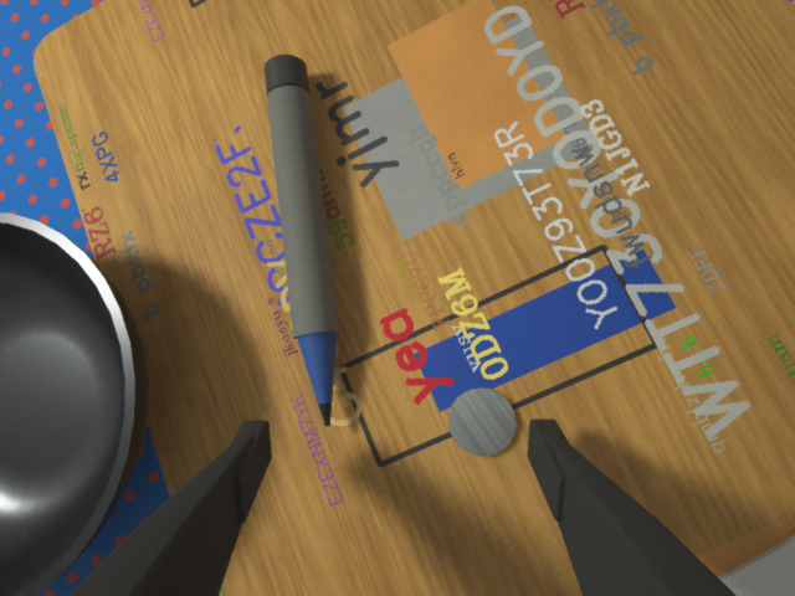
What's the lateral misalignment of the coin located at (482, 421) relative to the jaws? Something like 2.4 cm right.
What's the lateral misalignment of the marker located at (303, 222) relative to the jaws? Something like 2.9 cm left.
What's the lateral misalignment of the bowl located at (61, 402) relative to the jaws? Something like 11.3 cm left.
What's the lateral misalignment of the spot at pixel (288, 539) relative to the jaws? Something like 3.4 cm left.
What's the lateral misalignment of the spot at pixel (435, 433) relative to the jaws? Something like 1.1 cm right.
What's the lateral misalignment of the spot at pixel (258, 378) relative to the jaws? Something like 4.5 cm left.
